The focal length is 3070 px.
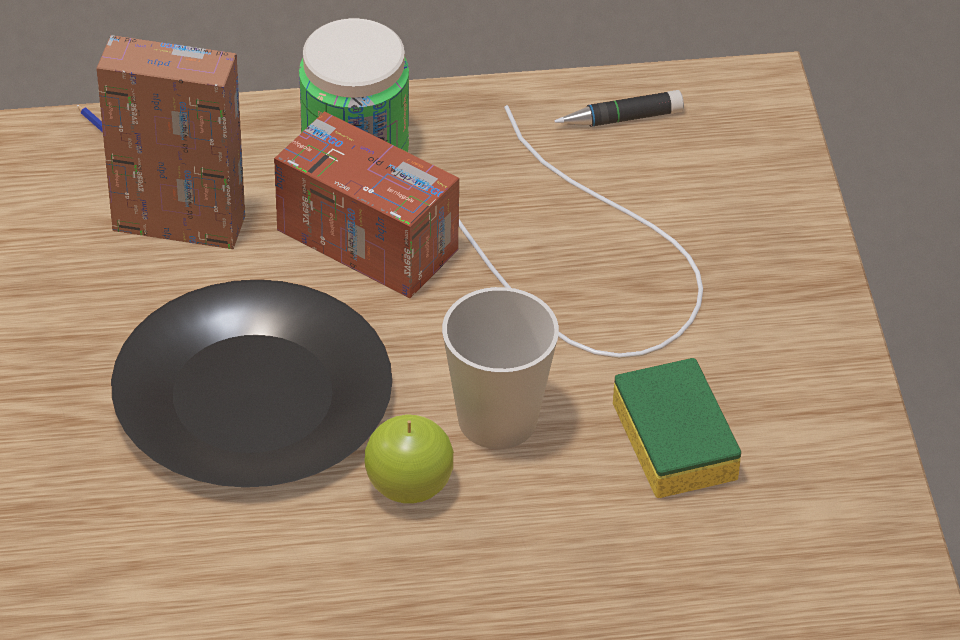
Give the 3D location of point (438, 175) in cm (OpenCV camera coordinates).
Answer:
(-3.0, -10.4, 221.7)

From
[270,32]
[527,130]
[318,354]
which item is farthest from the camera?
[270,32]

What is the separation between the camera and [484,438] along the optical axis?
213.0 cm

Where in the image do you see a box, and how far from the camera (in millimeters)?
(172, 141), 2198 millimeters

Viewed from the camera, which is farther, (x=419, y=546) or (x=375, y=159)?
(x=375, y=159)

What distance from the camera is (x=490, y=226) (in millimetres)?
2289

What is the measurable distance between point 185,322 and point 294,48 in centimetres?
156.1

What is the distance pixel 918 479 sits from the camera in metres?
2.13

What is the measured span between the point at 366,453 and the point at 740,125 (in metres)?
0.47

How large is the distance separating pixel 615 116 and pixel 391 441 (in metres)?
0.41

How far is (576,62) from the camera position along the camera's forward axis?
3716mm

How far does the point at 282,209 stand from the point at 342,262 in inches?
2.33

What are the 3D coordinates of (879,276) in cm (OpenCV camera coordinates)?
(45.2, -4.9, 347.6)

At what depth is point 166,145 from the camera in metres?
2.20

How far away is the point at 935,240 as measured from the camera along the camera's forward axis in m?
3.52

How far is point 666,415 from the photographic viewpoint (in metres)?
2.12

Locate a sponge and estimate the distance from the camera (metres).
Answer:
(676,427), 2.115 metres

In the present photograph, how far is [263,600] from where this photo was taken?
2043mm

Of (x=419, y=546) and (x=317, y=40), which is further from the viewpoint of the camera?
(x=317, y=40)
